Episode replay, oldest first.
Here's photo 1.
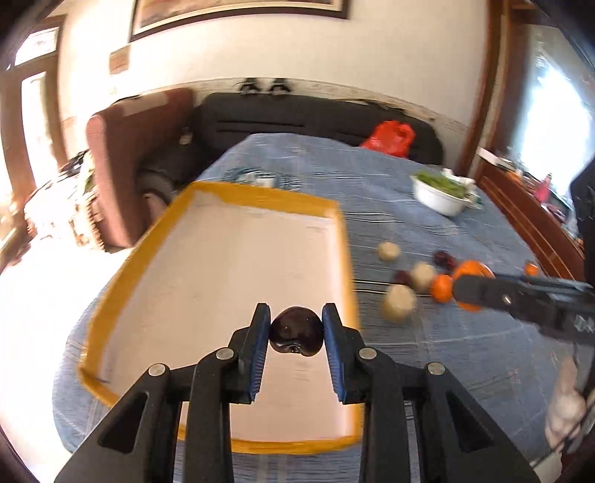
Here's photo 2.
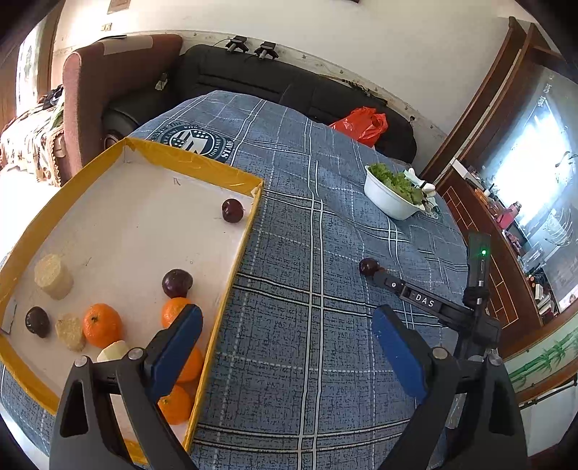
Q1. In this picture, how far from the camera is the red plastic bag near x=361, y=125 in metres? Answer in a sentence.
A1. The depth at the red plastic bag near x=361, y=125 is 0.99 m.

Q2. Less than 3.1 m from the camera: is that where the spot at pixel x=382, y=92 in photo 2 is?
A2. yes

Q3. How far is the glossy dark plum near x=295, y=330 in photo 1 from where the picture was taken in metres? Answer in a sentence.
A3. Seen from the camera, the glossy dark plum near x=295, y=330 in photo 1 lies at a depth of 0.11 m.

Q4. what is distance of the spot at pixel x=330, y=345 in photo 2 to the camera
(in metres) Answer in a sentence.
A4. Looking through the camera, the spot at pixel x=330, y=345 in photo 2 is about 0.22 m away.

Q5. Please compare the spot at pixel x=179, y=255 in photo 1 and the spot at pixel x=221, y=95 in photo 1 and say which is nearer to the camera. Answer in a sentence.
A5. Of the two, the spot at pixel x=179, y=255 in photo 1 and the spot at pixel x=221, y=95 in photo 1, the one nearest the camera is the spot at pixel x=179, y=255 in photo 1.

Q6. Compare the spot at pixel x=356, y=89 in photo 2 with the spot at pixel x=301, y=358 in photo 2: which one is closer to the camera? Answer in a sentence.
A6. From the camera's viewpoint, the closer of the spot at pixel x=356, y=89 in photo 2 and the spot at pixel x=301, y=358 in photo 2 is the spot at pixel x=301, y=358 in photo 2.

